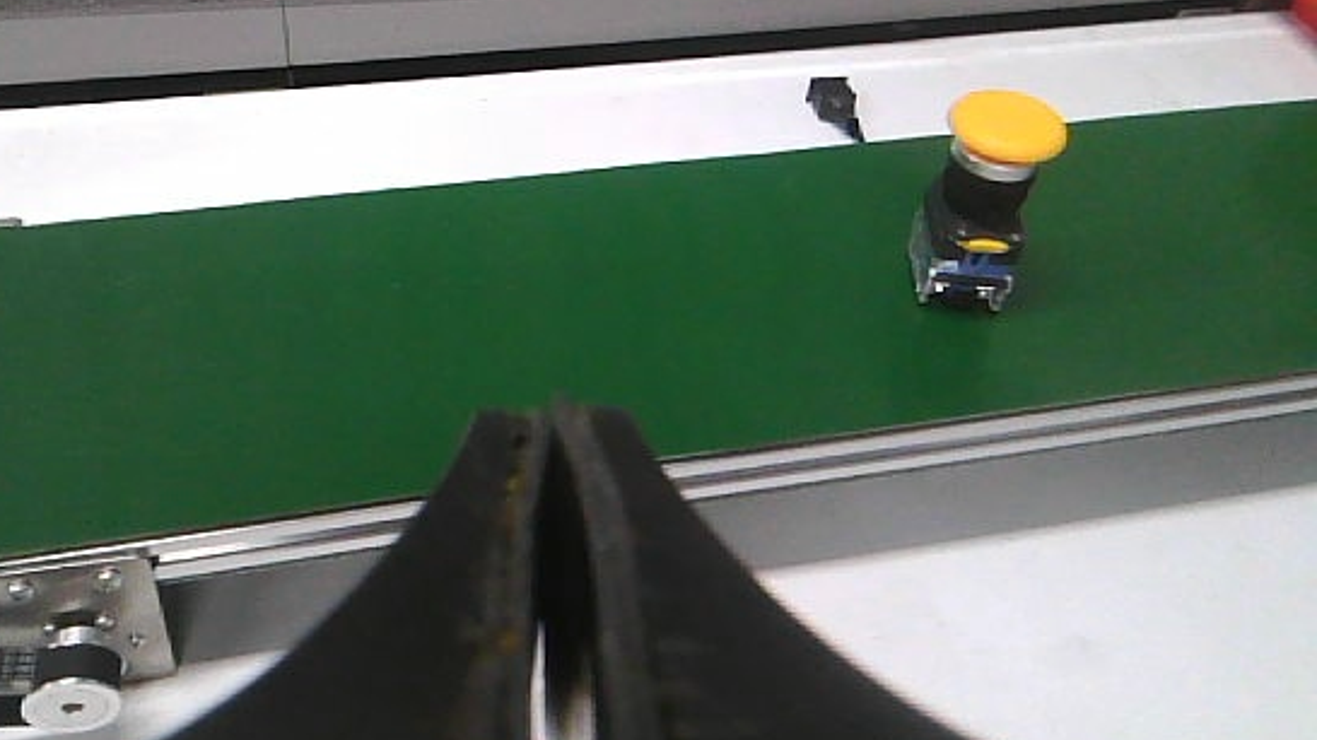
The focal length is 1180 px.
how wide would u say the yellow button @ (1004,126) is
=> ~3.6 cm
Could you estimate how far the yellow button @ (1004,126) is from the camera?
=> ~39.8 cm
